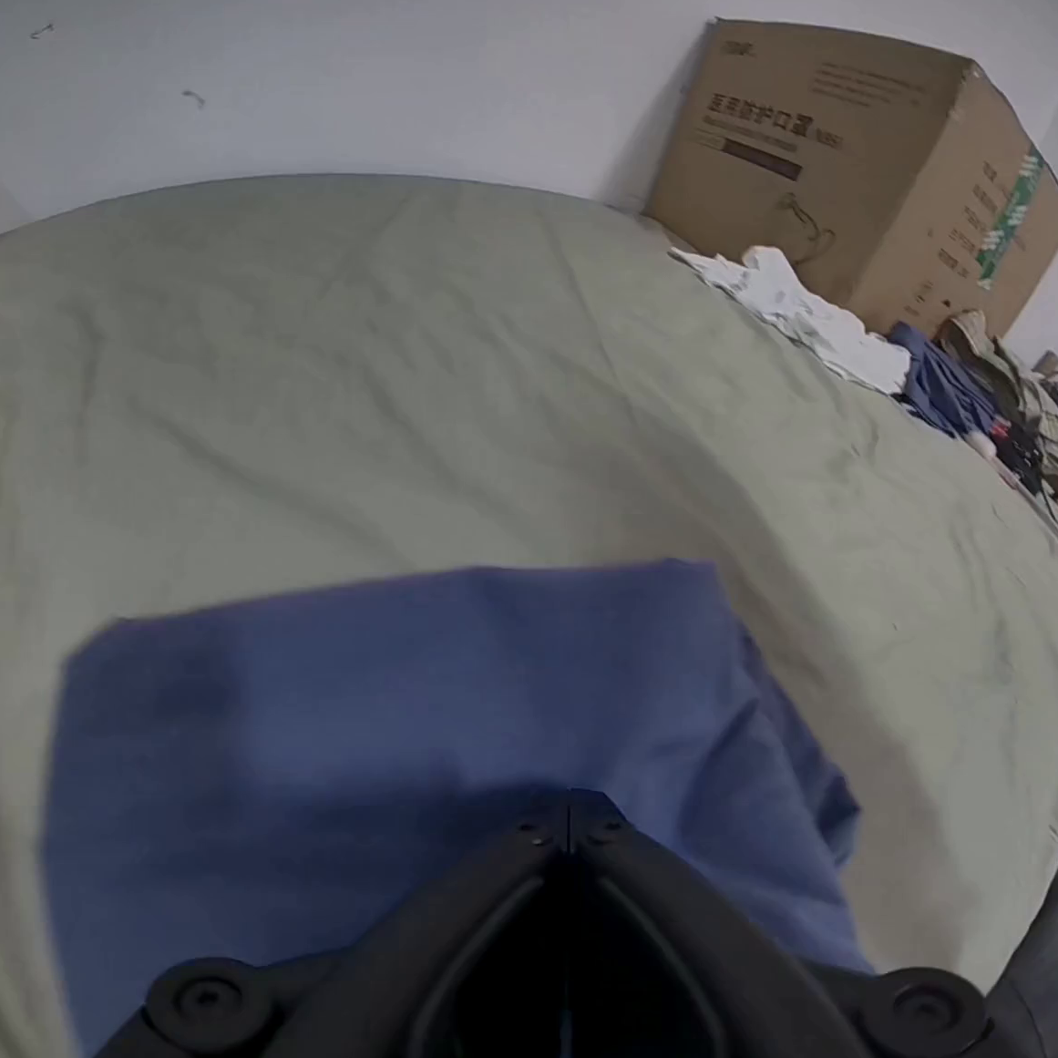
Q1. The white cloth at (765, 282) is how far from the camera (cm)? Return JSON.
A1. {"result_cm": 61.2}

